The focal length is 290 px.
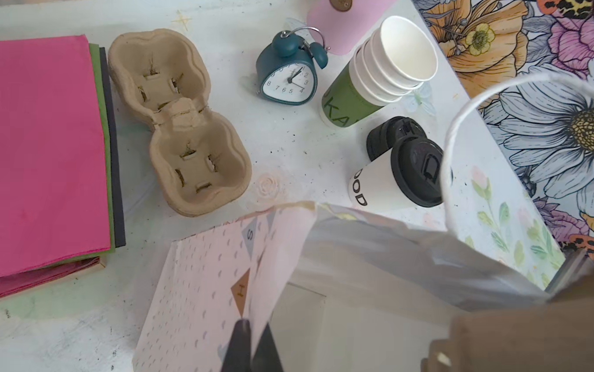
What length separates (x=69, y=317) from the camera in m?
0.267

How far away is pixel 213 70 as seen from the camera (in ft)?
1.374

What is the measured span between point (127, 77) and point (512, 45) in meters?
0.793

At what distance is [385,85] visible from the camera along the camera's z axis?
38.6 cm

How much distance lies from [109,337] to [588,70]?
0.899 metres

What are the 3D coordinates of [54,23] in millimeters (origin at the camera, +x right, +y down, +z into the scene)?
(-309, -194, 325)

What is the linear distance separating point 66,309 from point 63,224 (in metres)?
0.093

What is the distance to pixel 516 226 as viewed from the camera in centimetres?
67.0

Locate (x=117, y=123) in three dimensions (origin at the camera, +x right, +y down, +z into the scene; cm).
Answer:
(-22.2, -7.2, 33.3)

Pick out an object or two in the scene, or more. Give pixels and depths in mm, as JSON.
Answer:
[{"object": "lids", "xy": [386, 133], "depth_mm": 500}, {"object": "table", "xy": [24, 371], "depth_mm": 242}]

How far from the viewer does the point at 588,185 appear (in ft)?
2.374

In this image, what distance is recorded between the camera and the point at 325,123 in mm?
496

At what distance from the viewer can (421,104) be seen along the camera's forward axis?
63.8 centimetres

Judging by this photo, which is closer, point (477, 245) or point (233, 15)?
point (233, 15)

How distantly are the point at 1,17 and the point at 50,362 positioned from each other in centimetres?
36.9

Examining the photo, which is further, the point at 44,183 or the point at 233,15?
the point at 233,15

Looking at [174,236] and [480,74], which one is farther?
[480,74]

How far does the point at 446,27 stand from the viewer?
0.790m
